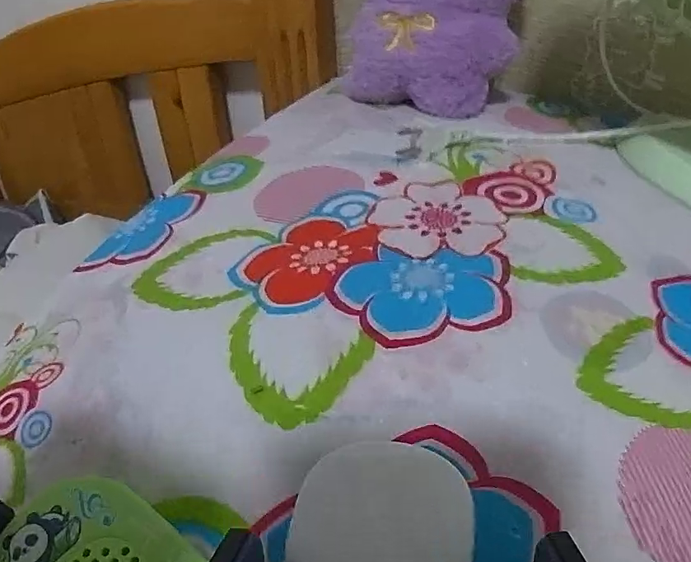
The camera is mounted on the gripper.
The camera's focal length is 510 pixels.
Tell me how far into the scene the surface at (x=355, y=271) sits, measured from the camera.
1. 120 mm
2. 406 mm
3. 221 mm
-> 3
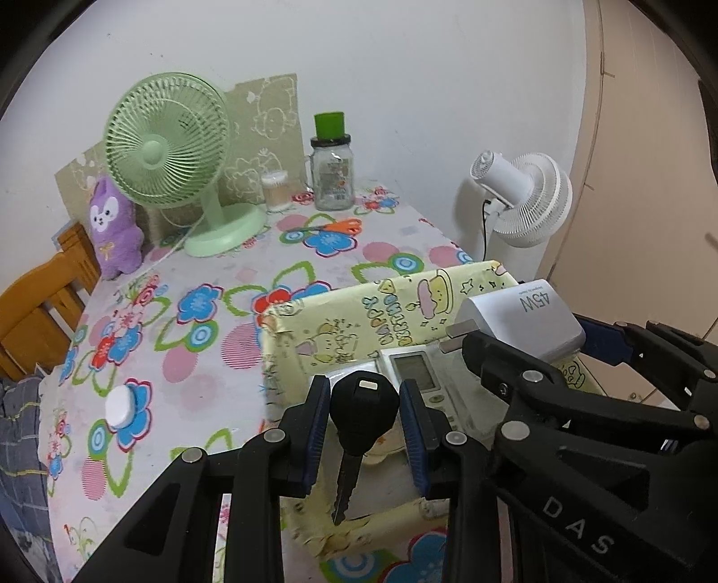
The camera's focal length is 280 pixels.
Tell me how far into the scene the surface at (x=209, y=206) sits, measured from the camera.
1. 816 mm
2. 100 mm
3. 202 mm
4. 406 mm
-> 4
